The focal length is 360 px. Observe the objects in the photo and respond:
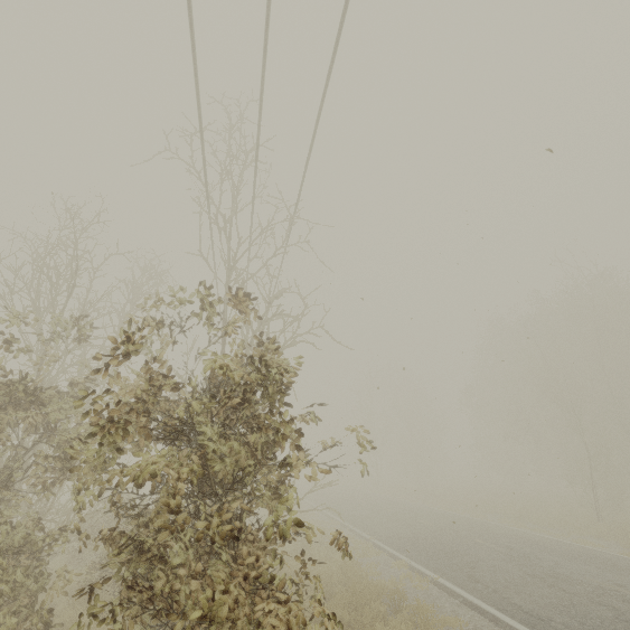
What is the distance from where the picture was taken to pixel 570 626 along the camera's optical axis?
7289 millimetres

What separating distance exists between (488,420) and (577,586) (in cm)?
3425

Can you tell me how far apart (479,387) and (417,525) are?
29.5m

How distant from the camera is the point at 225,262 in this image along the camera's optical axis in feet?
34.1

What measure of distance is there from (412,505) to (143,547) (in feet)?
82.8

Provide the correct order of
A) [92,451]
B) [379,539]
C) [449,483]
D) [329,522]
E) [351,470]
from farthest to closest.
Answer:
[351,470]
[449,483]
[329,522]
[379,539]
[92,451]

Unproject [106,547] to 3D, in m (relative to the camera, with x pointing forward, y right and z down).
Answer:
(4.02, -2.28, 2.56)

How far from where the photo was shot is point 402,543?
1449 cm

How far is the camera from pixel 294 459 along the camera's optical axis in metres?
2.87

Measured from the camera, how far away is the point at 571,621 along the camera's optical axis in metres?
7.46

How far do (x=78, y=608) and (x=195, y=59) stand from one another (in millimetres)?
11825

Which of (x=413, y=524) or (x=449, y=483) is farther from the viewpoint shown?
(x=449, y=483)

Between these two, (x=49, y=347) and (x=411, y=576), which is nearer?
(x=49, y=347)

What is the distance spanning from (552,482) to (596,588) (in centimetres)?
3089

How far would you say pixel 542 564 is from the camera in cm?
1104

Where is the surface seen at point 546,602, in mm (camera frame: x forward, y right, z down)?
(8401, 5497, 6826)

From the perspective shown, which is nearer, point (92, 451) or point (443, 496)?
point (92, 451)

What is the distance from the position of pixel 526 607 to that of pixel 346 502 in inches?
780

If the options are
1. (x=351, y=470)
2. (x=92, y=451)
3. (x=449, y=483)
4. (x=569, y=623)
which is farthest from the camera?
(x=351, y=470)

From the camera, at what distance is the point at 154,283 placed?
16.9 meters

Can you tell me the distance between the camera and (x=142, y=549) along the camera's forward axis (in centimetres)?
368

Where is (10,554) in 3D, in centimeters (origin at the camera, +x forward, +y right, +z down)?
(559, -461, 364)

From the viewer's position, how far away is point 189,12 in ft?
19.9
